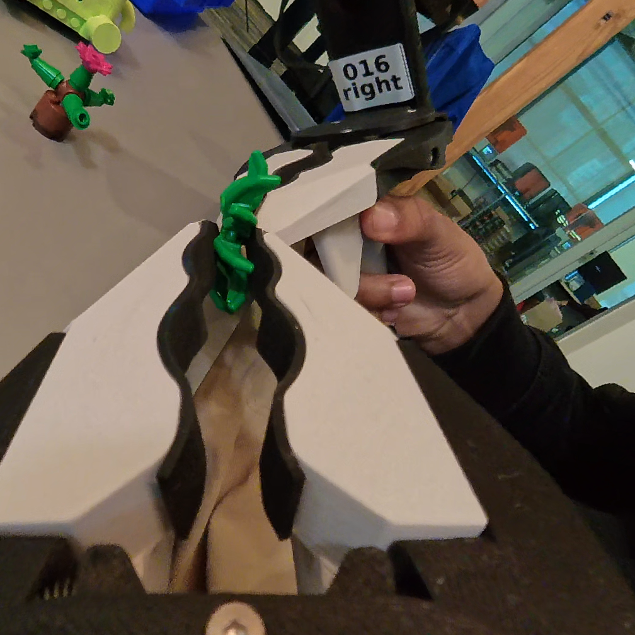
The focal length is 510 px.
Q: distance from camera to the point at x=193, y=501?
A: Approx. 7.9cm
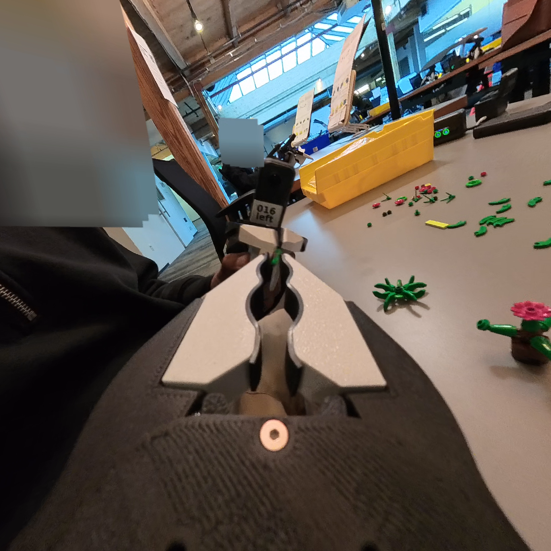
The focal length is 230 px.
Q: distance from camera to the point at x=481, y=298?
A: Approx. 18.7cm
